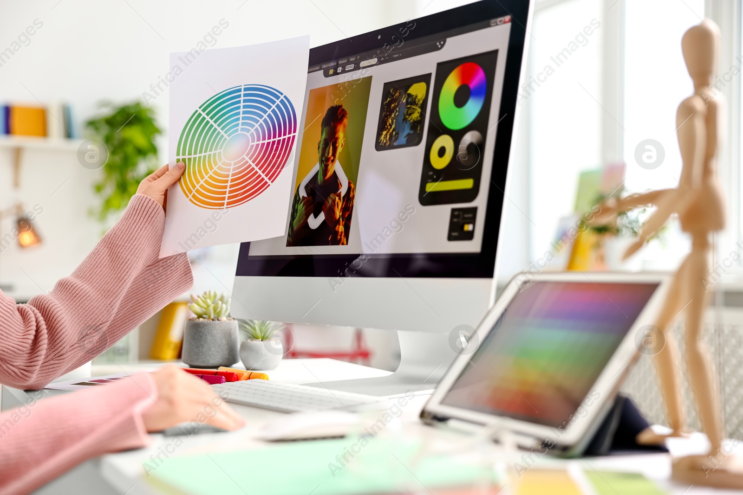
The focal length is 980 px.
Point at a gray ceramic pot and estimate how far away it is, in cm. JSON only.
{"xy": [210, 343], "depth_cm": 145.7}
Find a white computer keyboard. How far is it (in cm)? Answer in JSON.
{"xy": [295, 397], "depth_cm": 111.7}
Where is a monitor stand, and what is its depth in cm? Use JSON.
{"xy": [409, 370], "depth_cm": 132.5}
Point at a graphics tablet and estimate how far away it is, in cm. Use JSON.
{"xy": [550, 355], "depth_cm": 92.0}
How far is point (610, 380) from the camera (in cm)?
86.3
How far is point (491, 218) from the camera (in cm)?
112.1
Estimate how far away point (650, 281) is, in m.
0.902
